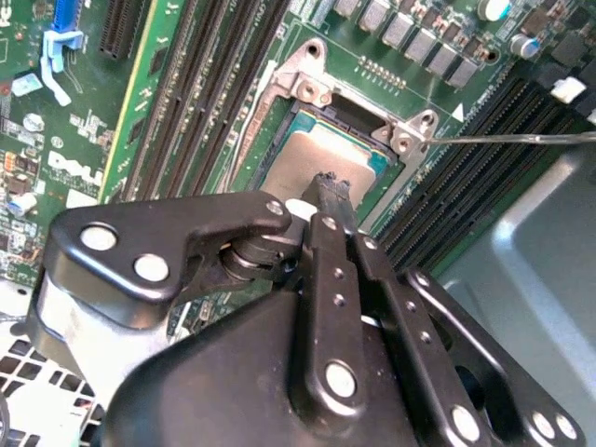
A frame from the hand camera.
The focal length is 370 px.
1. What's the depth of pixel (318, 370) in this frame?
About 2.4 in
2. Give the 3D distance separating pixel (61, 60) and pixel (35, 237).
About 4.1 in
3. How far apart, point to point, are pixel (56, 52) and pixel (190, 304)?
About 5.6 in
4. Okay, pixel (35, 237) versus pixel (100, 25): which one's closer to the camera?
Pixel (100, 25)
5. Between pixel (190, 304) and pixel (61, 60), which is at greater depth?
Pixel (190, 304)
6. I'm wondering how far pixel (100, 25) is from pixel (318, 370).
About 5.8 in
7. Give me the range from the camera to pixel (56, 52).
About 5.2 in
